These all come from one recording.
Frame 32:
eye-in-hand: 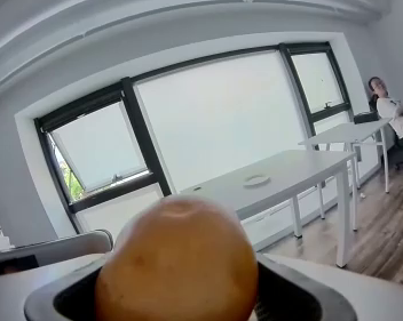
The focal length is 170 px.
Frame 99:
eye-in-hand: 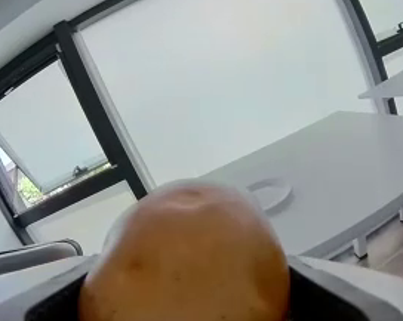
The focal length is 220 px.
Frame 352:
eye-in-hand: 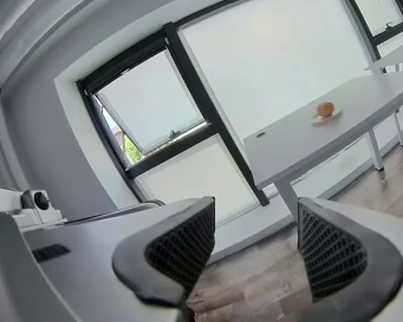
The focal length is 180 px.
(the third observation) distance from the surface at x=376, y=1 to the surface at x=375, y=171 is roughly 179.0 centimetres
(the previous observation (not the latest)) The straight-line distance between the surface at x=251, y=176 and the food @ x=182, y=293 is 63.7 centimetres.
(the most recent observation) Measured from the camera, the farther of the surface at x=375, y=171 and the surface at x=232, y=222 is the surface at x=232, y=222.
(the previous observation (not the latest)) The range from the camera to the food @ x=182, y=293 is 6.7 centimetres.
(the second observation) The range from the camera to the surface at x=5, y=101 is 111.3 centimetres.
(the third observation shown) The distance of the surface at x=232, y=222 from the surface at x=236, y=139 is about 73.9 centimetres.
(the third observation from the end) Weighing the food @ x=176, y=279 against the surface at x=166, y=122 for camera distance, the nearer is the food @ x=176, y=279.
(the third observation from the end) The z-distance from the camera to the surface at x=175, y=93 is 147.9 centimetres.
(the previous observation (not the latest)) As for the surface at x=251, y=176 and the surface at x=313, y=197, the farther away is the surface at x=251, y=176.
